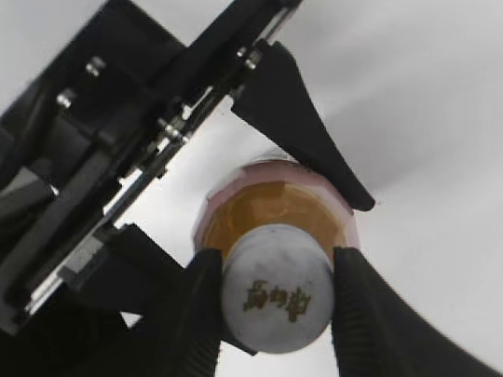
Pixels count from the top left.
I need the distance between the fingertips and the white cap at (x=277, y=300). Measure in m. 0.015 meters
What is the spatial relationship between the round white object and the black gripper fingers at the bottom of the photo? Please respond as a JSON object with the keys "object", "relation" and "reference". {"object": "round white object", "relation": "between", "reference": "black gripper fingers at the bottom"}
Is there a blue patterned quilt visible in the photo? No, there is not.
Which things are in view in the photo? Black gripper parts, a round white object with dark markings, a round amber object with a pale rim, and a pale surface.
